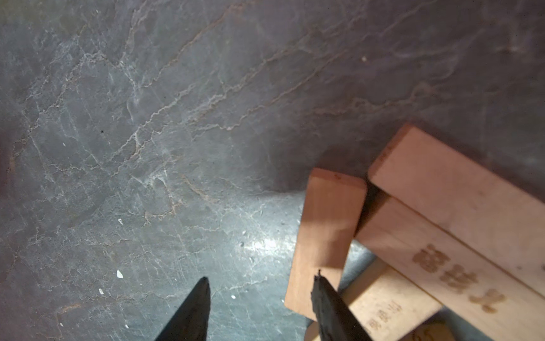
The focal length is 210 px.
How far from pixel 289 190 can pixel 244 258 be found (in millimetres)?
57

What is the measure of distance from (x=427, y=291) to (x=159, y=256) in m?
0.18

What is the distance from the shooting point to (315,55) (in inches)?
3.90

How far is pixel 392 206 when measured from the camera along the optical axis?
92mm

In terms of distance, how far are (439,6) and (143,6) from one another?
147mm

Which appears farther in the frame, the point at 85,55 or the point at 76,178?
the point at 76,178

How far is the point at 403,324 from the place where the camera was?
0.10 m

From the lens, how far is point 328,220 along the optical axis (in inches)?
4.05

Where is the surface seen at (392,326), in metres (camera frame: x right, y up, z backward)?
(0.058, -0.070, -0.106)

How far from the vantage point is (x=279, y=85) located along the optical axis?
10.8 centimetres

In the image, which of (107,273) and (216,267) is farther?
(107,273)

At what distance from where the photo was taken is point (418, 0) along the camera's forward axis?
8.4 centimetres

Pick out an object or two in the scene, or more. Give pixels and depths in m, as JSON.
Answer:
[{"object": "block", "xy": [322, 235], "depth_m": 0.106}]

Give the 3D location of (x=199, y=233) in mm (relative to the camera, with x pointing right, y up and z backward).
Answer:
(-53, -42, -151)

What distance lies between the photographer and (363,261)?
0.12 m

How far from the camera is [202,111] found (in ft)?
0.41

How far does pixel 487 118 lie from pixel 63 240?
35.2cm

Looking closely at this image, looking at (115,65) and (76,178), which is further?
(76,178)
